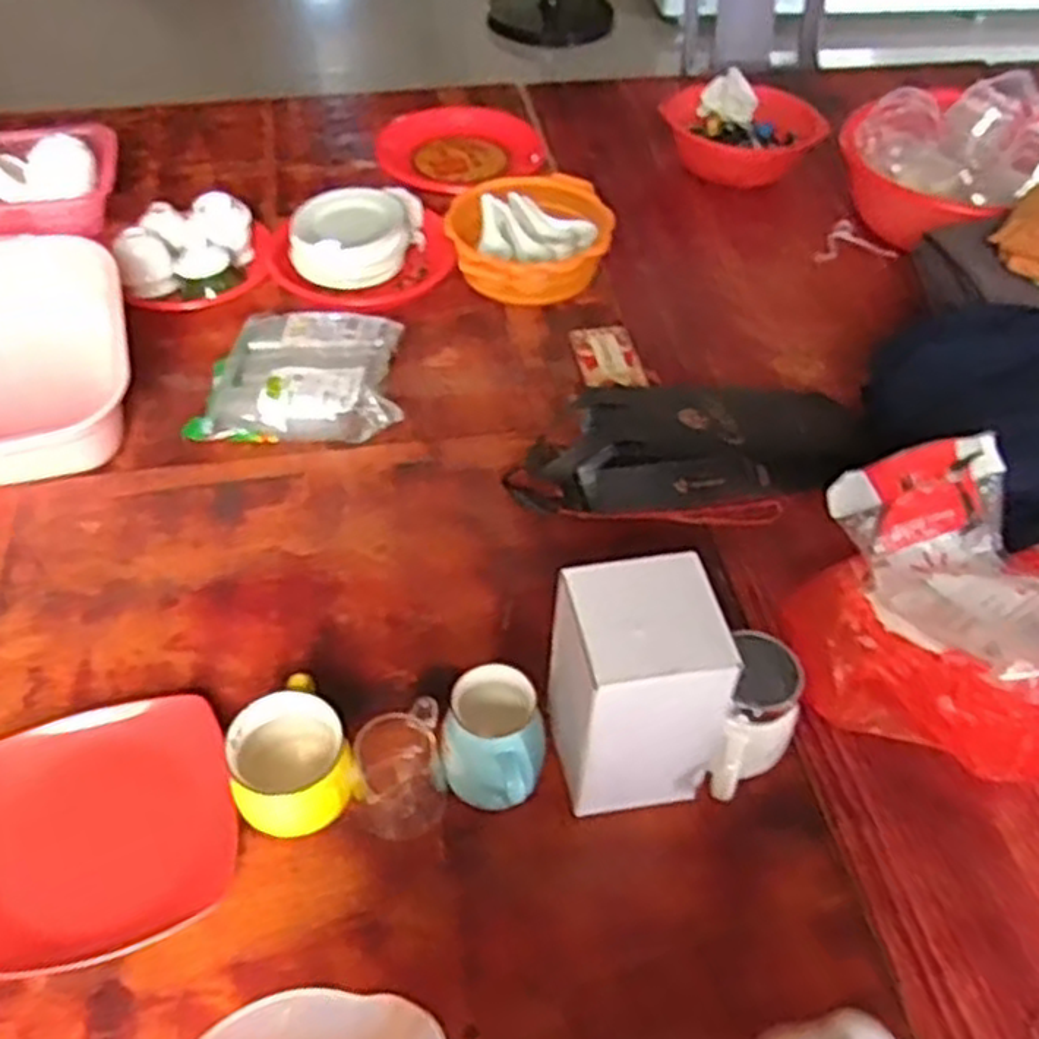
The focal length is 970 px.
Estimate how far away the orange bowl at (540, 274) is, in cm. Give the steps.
Edges: (444, 226), (616, 226)
Actual span ≈ 23.4 cm
Span in the image = 616 − 444 = 172 px
Depth = focal length × actual span ÷ span in the image = 970 × 23.4 ÷ 172 = 132.0 cm
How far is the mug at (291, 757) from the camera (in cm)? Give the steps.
Edges: (293, 675), (292, 838)
Actual span ≈ 13.1 cm
Span in the image = √((293 − 292)² + (838 − 675)²) = 163 px
Depth = focal length × actual span ÷ span in the image = 970 × 13.1 ÷ 163 = 78.0 cm
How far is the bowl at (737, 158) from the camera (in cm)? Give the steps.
Edges: (662, 119), (830, 125)
Actual span ≈ 26.0 cm
Span in the image = √((830 − 662)² + (125 − 119)²) = 168 px
Depth = focal length × actual span ÷ span in the image = 970 × 26.0 ÷ 168 = 150.1 cm
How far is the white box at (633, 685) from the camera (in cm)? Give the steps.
Edges: (646, 556), (646, 807)
Actual span ≈ 19.4 cm
Span in the image = 807 − 556 = 251 px
Depth = focal length × actual span ÷ span in the image = 970 × 19.4 ÷ 251 = 75.0 cm
